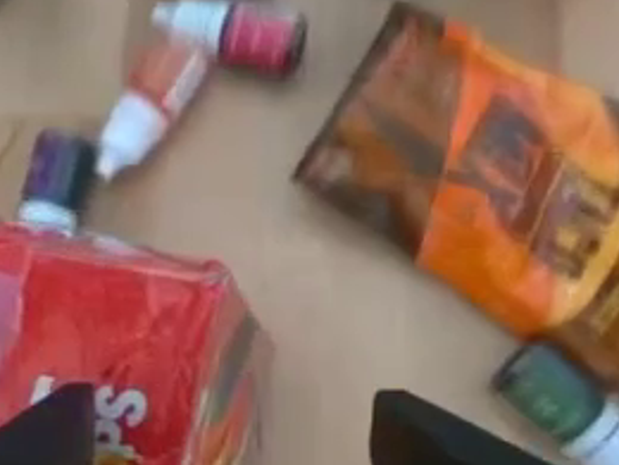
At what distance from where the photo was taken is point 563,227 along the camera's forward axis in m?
0.237

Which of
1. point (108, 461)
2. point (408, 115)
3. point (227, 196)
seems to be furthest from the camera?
point (227, 196)

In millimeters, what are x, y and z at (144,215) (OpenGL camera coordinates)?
(-52, 5, -240)

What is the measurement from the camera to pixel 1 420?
0.105 meters

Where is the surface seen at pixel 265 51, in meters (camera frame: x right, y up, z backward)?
(-0.014, 0.054, -0.238)

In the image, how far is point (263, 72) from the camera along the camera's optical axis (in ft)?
0.829

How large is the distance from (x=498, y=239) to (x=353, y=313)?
45mm

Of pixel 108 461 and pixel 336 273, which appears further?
pixel 336 273

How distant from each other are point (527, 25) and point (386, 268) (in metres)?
0.090

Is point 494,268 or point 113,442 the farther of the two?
point 494,268

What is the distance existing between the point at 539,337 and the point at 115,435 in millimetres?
156

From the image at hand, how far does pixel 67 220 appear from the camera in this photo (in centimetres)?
22.5

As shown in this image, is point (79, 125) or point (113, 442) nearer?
point (113, 442)

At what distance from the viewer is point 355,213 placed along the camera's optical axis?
0.738 feet

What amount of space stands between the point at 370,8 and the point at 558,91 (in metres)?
0.063

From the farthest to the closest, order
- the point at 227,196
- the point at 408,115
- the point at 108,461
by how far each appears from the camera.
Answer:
the point at 227,196 → the point at 408,115 → the point at 108,461

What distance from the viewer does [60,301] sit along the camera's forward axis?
0.354 ft

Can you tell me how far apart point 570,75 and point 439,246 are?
0.244 ft

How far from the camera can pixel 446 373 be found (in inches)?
9.09

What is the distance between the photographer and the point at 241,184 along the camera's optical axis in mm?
243

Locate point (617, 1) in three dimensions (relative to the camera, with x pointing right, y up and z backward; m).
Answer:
(0.093, 0.071, -0.264)

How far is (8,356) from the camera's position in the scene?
10.6 cm

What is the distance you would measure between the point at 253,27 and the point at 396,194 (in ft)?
0.222
